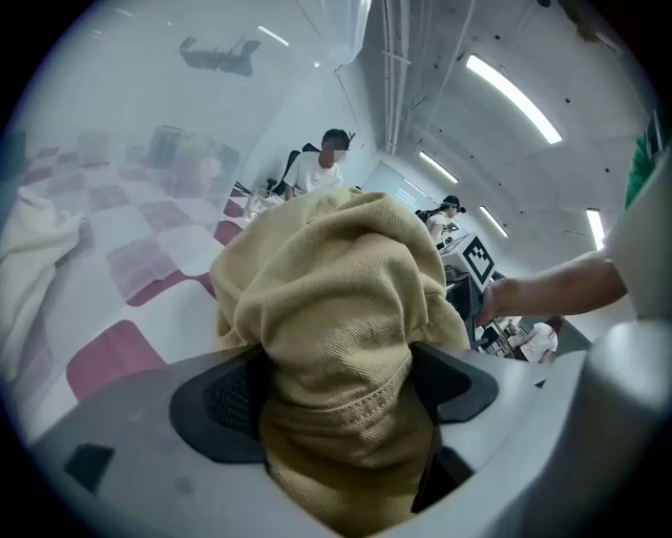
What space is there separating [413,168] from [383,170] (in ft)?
3.082

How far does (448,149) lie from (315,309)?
5419 mm

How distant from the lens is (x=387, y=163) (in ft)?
14.541

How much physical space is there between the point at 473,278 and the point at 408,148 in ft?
18.619

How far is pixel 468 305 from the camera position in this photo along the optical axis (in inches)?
6.25

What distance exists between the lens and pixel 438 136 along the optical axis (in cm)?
303.7

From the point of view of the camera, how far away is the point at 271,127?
4.295 feet

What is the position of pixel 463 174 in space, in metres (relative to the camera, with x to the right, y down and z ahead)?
(3.724, -2.809, 3.631)

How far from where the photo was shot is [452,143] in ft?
9.718

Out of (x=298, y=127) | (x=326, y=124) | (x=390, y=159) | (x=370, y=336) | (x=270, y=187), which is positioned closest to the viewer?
(x=370, y=336)

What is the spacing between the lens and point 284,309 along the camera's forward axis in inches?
2.56

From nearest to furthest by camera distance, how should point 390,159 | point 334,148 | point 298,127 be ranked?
1. point 334,148
2. point 298,127
3. point 390,159

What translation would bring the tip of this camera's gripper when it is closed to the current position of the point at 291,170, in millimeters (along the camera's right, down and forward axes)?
(-409, -876, 1074)

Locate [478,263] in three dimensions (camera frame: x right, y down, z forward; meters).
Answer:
(0.180, -0.007, 0.167)

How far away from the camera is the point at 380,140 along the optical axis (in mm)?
3813

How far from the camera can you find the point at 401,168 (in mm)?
4365

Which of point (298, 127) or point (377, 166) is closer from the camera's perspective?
point (298, 127)

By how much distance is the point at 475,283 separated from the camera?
0.526 feet

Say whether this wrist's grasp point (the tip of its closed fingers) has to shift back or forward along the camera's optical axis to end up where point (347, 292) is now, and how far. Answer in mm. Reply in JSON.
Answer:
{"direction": "back", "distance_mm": 45}

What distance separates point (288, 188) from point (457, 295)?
4.647 ft

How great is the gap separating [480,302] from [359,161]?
4.688 meters

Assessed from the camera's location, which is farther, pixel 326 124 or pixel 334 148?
pixel 326 124

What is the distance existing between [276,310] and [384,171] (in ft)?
18.448

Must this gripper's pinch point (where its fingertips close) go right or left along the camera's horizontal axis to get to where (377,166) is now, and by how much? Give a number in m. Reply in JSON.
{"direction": "right", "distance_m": 1.219}

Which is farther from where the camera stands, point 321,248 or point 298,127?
point 298,127

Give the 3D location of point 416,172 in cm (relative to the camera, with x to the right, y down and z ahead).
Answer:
(242.9, -302.2, 428.5)

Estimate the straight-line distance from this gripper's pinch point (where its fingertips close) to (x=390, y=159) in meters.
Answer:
5.747
